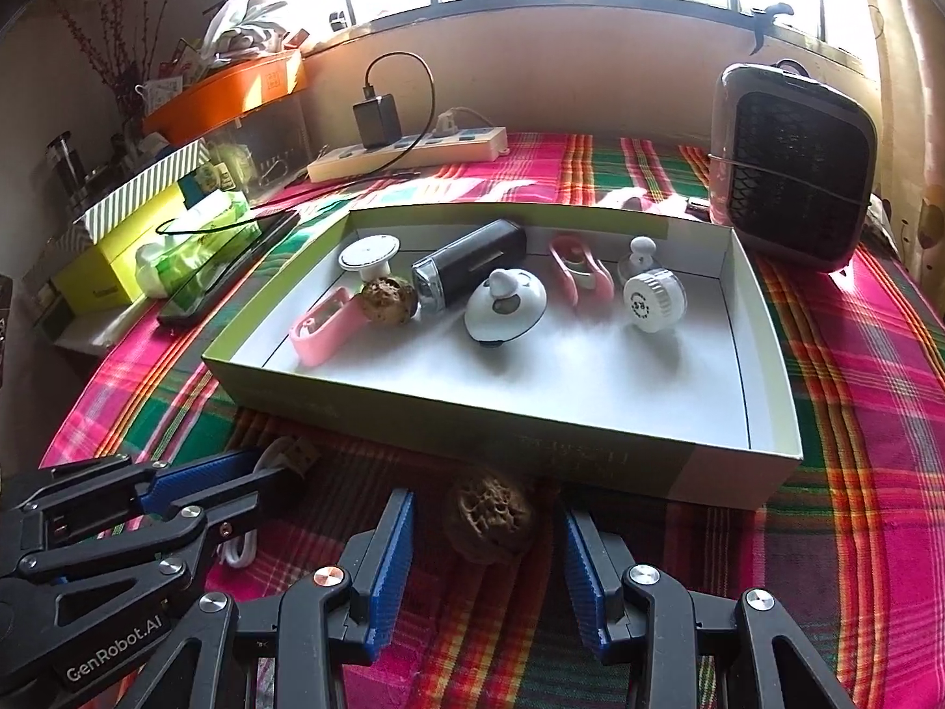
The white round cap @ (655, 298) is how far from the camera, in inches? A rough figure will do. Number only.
6

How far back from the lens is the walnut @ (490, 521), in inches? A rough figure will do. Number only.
4

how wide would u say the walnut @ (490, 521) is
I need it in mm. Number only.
25

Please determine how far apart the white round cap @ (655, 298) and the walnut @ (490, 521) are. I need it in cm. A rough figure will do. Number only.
12

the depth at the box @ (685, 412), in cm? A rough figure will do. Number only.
14

